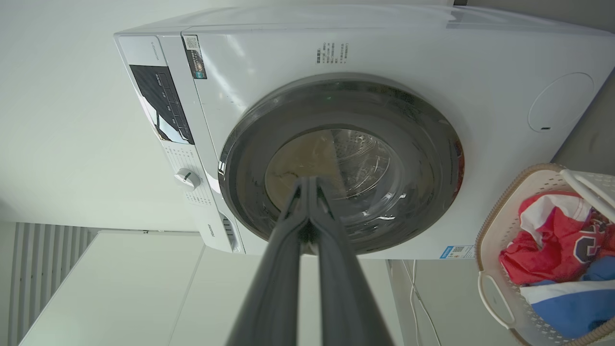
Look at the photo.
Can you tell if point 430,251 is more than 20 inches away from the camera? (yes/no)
yes

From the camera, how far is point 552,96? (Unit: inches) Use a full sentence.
In camera coordinates, point 552,96 has a depth of 15.3 inches.

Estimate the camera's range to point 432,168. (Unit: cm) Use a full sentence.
Point 432,168 lies at roughly 44.8 centimeters from the camera.

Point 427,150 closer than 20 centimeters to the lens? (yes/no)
no

